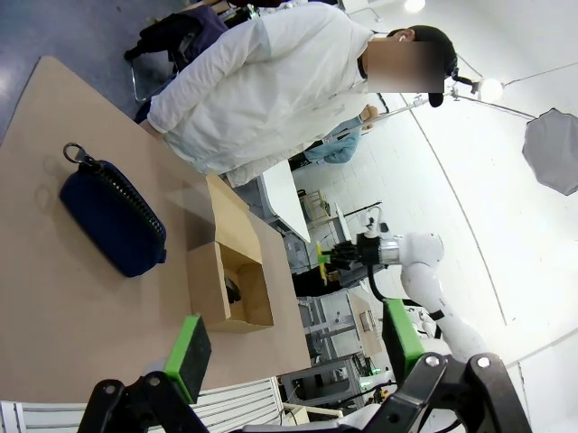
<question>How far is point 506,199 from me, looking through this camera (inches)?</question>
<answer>151.6 in, roughly.</answer>
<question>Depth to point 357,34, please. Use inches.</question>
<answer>Point 357,34 sits about 31.2 in away.</answer>
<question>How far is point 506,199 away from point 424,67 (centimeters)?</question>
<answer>~400.7 cm</answer>
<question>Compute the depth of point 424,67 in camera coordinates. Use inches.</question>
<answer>About 32.0 in from the camera.</answer>
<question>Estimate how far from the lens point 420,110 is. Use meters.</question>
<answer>It's 4.716 m away.</answer>
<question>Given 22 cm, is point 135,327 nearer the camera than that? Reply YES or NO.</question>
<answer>NO</answer>
